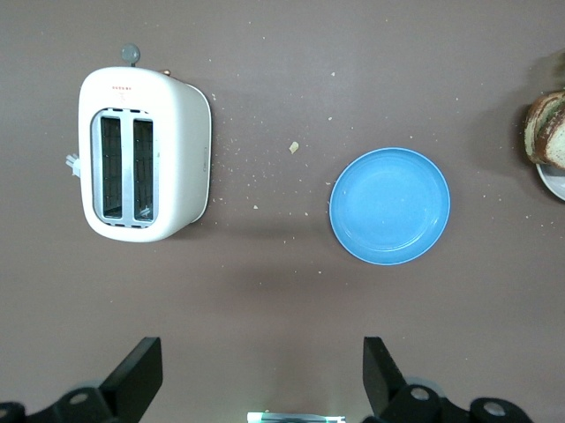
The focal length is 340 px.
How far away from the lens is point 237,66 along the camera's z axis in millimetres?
547

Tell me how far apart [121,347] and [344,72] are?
2.144ft

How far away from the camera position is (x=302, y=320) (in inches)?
25.10

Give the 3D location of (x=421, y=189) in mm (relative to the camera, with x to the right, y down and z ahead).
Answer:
(228, -44, 570)

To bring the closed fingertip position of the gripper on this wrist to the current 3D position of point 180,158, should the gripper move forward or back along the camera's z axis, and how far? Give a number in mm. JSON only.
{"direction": "forward", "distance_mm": 271}

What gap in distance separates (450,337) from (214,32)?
0.675m

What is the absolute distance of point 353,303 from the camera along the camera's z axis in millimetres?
626

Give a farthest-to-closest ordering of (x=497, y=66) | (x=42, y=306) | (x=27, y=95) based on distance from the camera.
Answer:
(x=42, y=306) > (x=27, y=95) > (x=497, y=66)

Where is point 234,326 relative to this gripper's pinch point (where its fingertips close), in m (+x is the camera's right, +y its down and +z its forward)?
(-0.086, 0.148, 0.482)

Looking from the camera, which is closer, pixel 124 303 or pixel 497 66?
pixel 497 66

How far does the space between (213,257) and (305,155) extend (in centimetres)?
24.6

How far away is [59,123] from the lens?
578 mm

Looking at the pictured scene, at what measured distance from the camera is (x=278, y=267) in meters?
0.617

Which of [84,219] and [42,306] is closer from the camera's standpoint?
[84,219]

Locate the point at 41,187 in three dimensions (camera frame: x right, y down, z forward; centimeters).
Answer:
(-43.5, -5.0, 60.3)

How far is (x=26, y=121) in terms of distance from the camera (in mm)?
579

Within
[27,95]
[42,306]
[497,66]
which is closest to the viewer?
[497,66]

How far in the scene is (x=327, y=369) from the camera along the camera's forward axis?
0.658 m

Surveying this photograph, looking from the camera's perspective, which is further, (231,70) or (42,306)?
(42,306)

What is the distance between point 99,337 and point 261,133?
0.506 metres

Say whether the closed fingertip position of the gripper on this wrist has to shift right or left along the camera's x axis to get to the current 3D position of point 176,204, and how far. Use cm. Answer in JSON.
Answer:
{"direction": "left", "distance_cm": 13.2}

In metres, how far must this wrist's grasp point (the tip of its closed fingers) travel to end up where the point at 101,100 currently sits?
0.382

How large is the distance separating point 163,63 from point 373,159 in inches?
14.81

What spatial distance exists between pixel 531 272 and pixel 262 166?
0.509 metres

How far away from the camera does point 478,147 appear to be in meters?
0.559

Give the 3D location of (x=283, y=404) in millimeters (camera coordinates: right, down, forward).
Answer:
(-3, 378, 679)

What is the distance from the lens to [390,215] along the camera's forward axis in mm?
584
